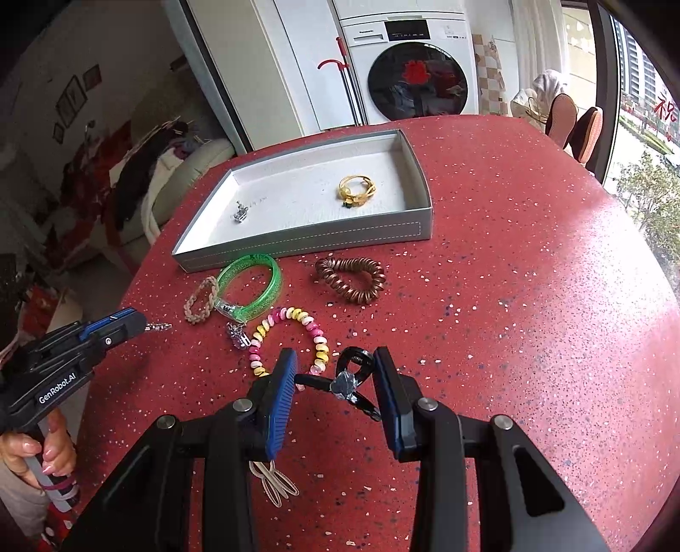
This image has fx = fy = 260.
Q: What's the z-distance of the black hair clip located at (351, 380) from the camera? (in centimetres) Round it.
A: 11 centimetres.
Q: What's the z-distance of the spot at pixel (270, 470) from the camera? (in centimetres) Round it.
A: 14 centimetres.
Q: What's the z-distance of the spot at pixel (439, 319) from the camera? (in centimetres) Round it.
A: 18 centimetres.
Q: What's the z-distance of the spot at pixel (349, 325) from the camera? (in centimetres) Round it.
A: 20 centimetres.
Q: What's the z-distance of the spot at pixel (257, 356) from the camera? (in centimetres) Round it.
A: 19 centimetres.
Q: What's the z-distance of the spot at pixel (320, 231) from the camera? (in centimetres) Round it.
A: 23 centimetres.
